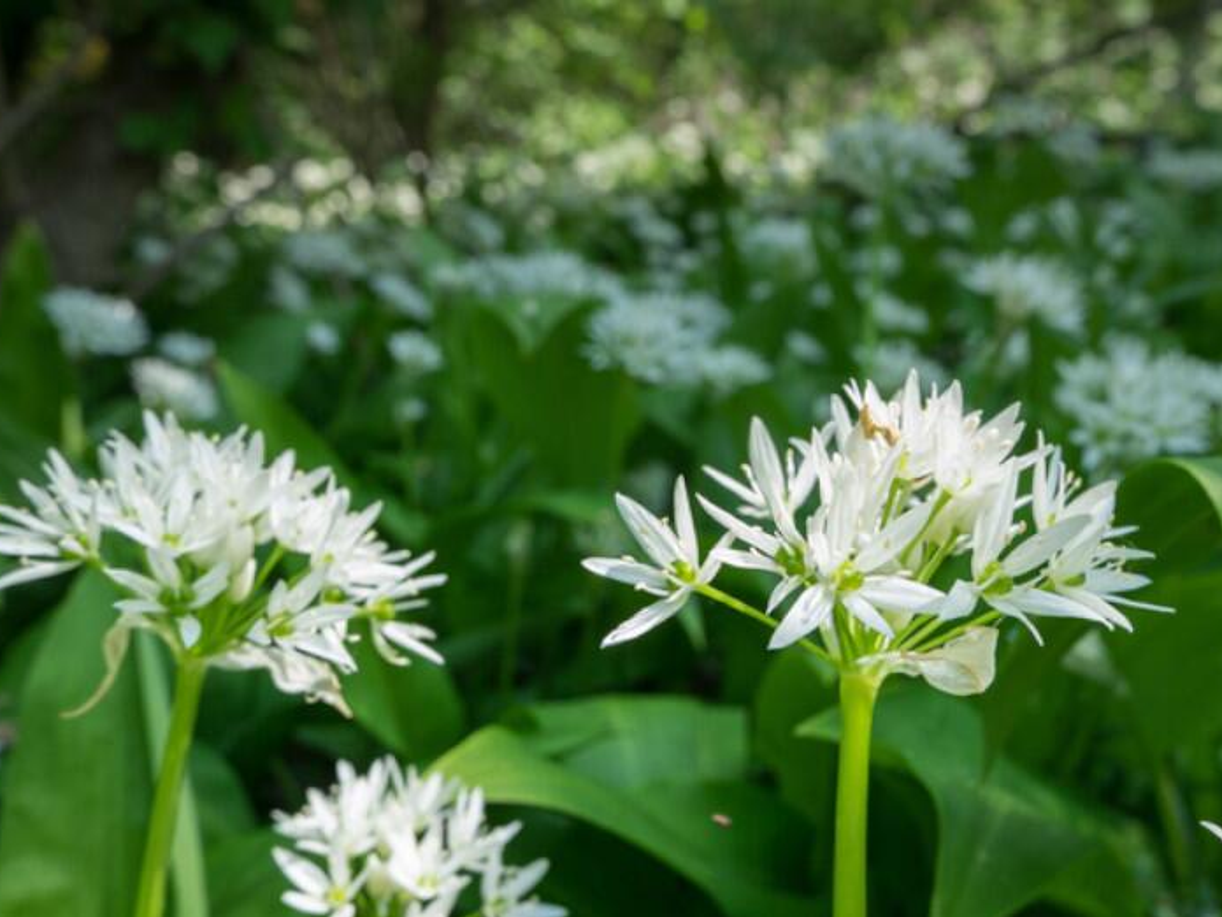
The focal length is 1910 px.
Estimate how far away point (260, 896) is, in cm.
24.3
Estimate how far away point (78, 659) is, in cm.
23.7
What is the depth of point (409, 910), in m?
0.176
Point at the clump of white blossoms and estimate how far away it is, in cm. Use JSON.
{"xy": [894, 538], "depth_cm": 14.8}
